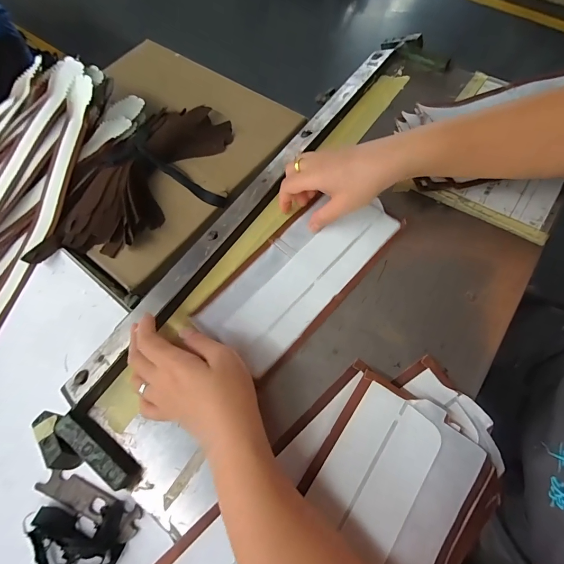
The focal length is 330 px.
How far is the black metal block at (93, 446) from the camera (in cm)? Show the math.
Opposite edges: (62, 416), (135, 485)
Physical size ≈ 8.5 cm
Size in pixels = sqrt((135 - 62)^2 + (485 - 416)^2) = 100 px
Distance from the camera = focal length * physical size / size in pixels = 330 * 8.5 / 100 = 28.1 cm
